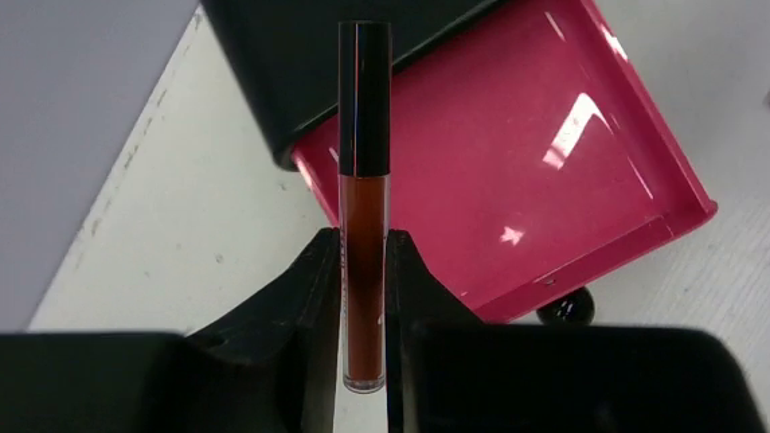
Width-wise, the lip gloss comes in at 1.3 cm.
Of the pink drawer and the lip gloss, the lower depth value goes to the lip gloss.
Judging from the image, the lip gloss is about 9.9 cm long.
